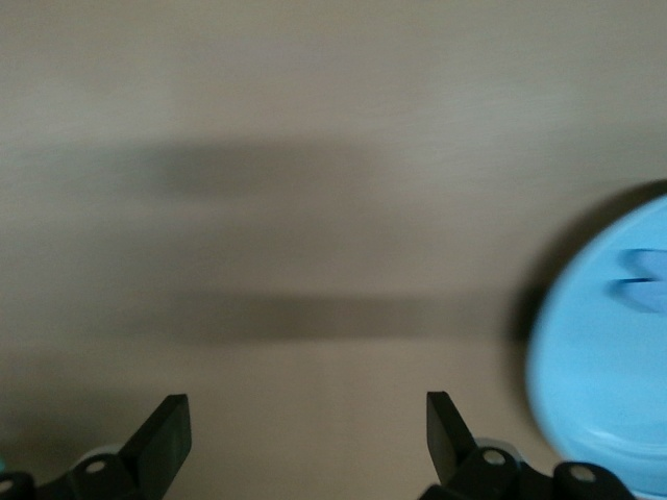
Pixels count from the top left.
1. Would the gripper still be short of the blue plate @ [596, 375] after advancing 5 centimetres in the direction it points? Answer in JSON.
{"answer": true}
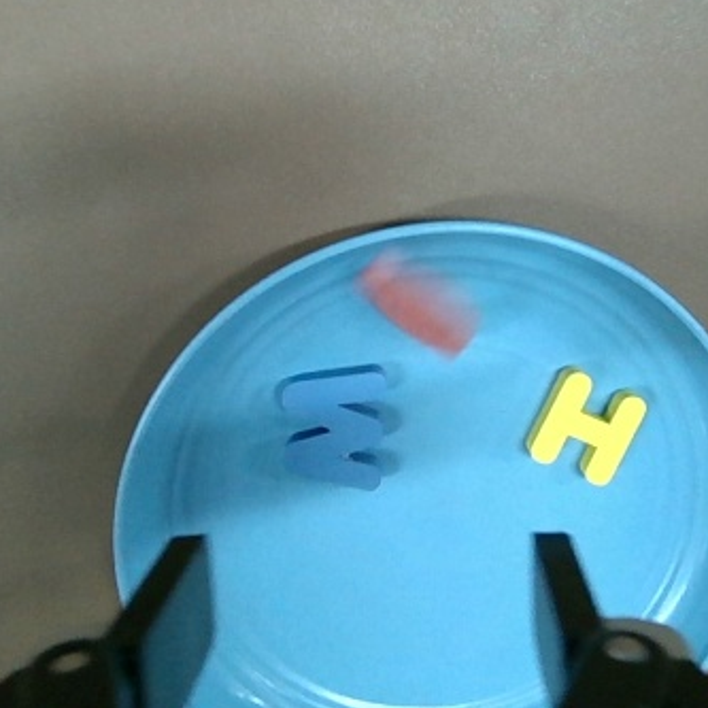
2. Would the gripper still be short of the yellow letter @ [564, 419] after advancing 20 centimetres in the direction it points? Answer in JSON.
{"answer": false}
